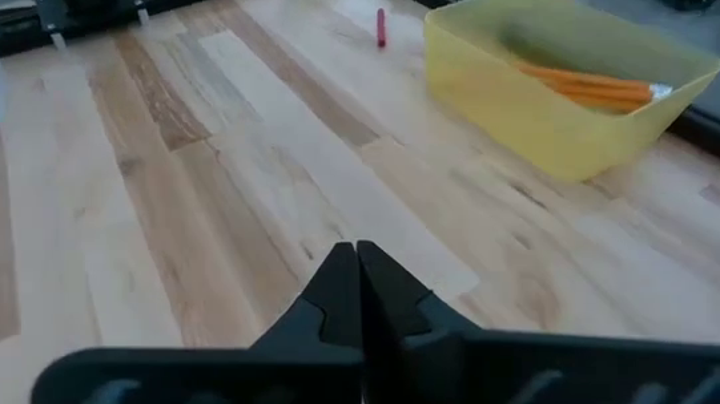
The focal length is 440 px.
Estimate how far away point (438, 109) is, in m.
0.40
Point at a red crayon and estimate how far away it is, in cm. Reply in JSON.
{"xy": [382, 27], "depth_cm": 50.0}
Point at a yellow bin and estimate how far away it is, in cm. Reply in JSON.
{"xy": [515, 24], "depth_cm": 42.7}
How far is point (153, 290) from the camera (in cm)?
28.3
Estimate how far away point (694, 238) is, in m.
0.28
